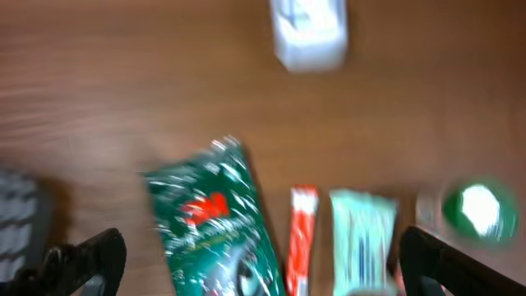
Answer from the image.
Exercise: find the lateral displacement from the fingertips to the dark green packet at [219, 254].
Left 2 inches
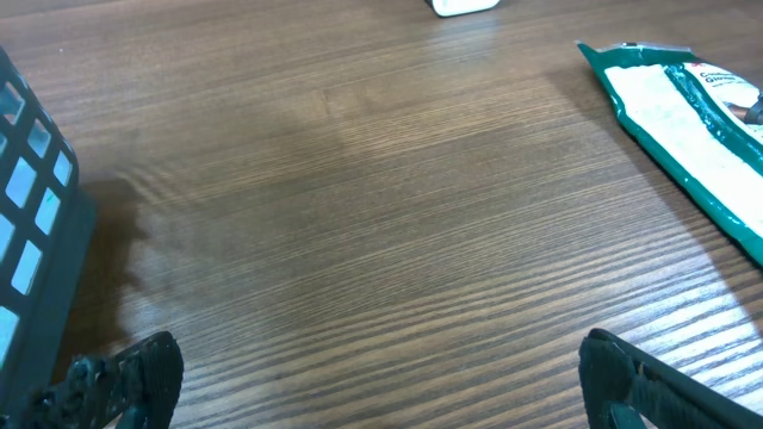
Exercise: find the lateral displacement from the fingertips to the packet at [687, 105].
Right 10 inches
